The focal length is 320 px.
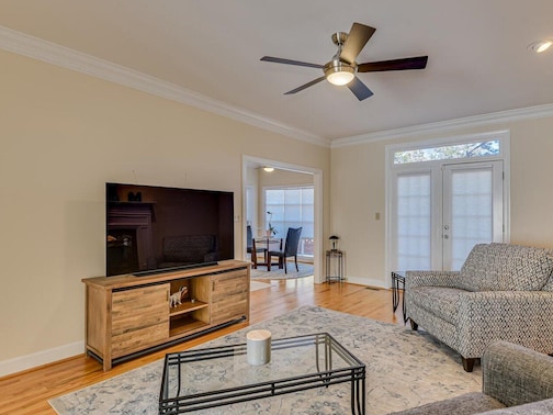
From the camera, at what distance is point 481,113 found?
13.7 feet

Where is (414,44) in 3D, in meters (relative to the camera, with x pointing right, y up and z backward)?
(1.12, 1.32, -2.51)

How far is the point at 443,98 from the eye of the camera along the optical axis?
143 inches

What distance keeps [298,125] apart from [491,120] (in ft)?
8.92

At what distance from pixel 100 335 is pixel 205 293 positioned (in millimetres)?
996

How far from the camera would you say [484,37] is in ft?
7.82

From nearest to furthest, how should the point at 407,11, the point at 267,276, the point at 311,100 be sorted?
the point at 407,11 < the point at 311,100 < the point at 267,276

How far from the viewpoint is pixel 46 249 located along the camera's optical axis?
2.74 meters

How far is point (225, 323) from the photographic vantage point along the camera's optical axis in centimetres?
349

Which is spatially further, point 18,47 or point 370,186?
point 370,186

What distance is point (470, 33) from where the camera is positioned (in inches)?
91.8

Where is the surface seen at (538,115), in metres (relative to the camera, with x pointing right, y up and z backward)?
(3.40, 1.19, -3.89)

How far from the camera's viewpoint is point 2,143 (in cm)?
256

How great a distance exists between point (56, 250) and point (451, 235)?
15.6 ft

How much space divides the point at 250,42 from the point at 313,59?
590 mm

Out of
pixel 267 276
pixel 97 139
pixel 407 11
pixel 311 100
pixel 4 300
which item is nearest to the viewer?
pixel 407 11

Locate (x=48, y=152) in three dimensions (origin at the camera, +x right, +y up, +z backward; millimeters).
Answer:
(-1878, 459, -2771)

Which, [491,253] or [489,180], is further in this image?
[489,180]

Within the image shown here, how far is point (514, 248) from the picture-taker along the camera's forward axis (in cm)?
282

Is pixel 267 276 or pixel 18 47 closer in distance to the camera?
pixel 18 47

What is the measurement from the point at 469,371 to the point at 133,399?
2.44 metres

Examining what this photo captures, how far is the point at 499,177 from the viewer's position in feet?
13.7

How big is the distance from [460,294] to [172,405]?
220 cm
